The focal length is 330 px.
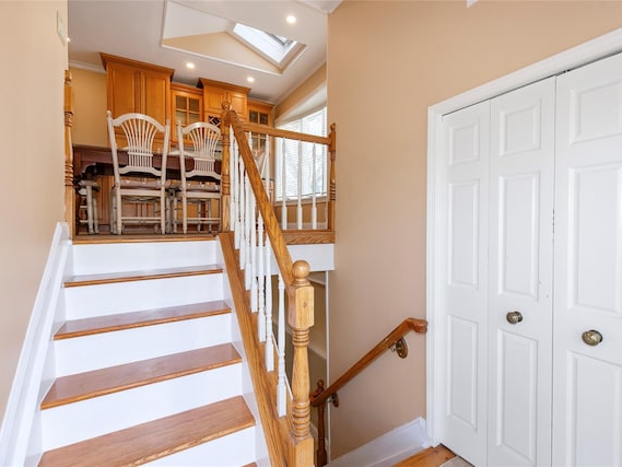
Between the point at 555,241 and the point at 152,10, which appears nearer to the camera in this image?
the point at 555,241

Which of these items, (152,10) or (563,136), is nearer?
(563,136)

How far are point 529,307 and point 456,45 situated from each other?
139 cm

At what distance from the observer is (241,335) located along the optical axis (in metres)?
1.67

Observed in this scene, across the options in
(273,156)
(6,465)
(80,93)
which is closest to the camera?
(6,465)

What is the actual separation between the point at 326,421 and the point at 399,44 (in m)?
3.25

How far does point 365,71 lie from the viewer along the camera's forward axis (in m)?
2.47

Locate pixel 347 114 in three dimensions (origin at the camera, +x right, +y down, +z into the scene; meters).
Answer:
(0.30, -0.97, 2.67)

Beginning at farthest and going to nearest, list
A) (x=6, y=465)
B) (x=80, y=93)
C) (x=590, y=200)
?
(x=80, y=93), (x=590, y=200), (x=6, y=465)

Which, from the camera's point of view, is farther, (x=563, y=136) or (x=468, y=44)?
(x=468, y=44)

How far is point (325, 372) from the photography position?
3686 mm

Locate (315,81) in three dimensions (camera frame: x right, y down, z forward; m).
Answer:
(0.07, -2.12, 4.61)

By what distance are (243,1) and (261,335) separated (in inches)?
113

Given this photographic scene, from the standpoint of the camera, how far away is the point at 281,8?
302 cm

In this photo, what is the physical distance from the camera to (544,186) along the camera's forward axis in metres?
1.40

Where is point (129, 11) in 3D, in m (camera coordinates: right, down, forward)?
(-1.91, -2.34, 3.55)

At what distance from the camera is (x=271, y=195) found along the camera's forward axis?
3776mm

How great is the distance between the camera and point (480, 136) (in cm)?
166

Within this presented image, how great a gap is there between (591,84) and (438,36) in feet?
2.88

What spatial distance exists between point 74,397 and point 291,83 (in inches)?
190

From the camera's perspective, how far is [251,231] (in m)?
1.71

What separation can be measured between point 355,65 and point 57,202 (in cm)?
220

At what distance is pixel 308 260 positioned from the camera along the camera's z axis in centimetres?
283
